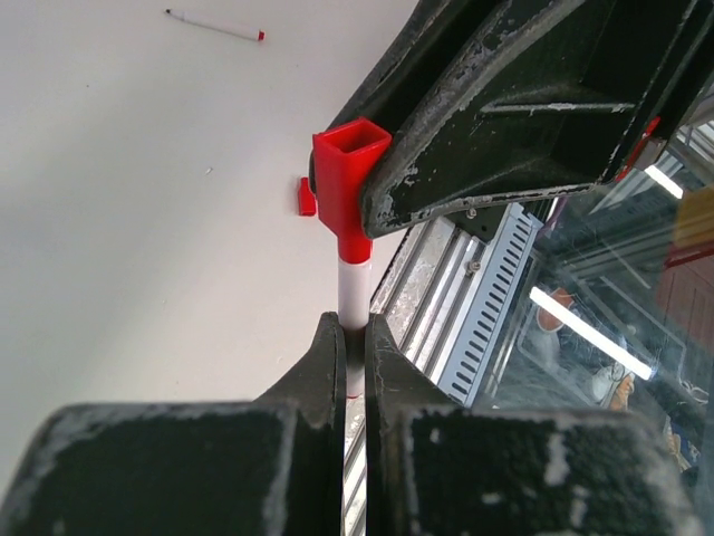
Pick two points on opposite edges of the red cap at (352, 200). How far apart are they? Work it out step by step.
Physical size: about 3.4 cm
Endpoints: (352, 122), (352, 262)
Size in pixels = 262 - 122 = 140 px
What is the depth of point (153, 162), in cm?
35.1
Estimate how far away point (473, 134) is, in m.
0.101
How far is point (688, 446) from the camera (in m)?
0.483
